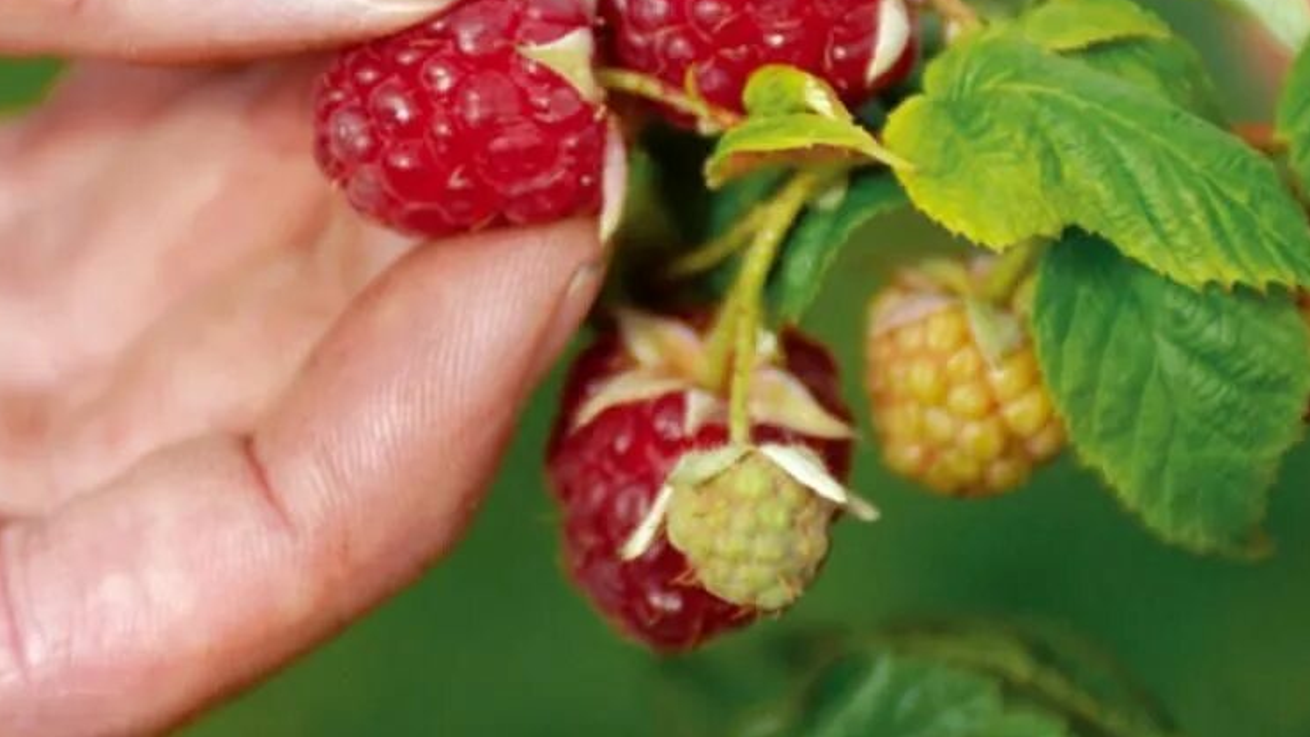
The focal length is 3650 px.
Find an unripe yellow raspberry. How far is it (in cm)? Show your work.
Location: (956, 385)
Edges: (903, 271), (1006, 489)
Size in the image = sqrt((1006 - 903)**2 + (489 - 271)**2) = 241 px
Actual size ~ 1.8 cm
Depth = focal length * actual size / size in the image = 3650 * 1.8 / 241 = 27.3 cm
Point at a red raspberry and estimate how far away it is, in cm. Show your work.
Location: (650, 449)
Edges: (601, 613), (790, 332)
Size in the image = sqrt((790 - 601)**2 + (613 - 332)**2) = 339 px
Actual size ~ 2.6 cm
Depth = focal length * actual size / size in the image = 3650 * 2.6 / 339 = 28.0 cm
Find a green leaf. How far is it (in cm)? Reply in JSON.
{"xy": [1096, 167], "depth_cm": 25.0}
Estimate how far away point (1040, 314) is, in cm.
26.1
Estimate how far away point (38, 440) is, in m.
0.328
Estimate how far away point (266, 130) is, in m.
0.341
